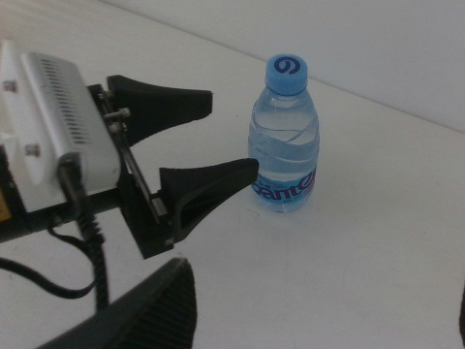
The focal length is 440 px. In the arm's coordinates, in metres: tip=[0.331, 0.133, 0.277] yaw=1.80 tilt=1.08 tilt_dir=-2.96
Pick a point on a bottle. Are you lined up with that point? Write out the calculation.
Bottle: pixel (284, 136)
Spot straight below the gripper: below the picture
Offset right in the picture ~ -0.010 m
Offset up in the picture ~ 0.211 m
Picture right, in the arm's axes = (cos(yaw), sin(yaw)) = (cos(1.80), sin(1.80)) = (-0.227, 0.974)
Picture up, in the arm's axes = (-sin(yaw), cos(yaw)) = (-0.974, -0.227)
Move = offset right * picture right + offset up * picture up = -0.010 * (-0.227, 0.974) + 0.211 * (-0.974, -0.227) = (-0.203, -0.058) m
Goal = tip + move = (0.331, 0.133) + (-0.203, -0.058) = (0.128, 0.075) m
Length of the move = sqrt((-0.203)**2 + (-0.058)**2) = 0.211 m
Lined up (within 0.02 m)? 0.211 >= 0.02, so no
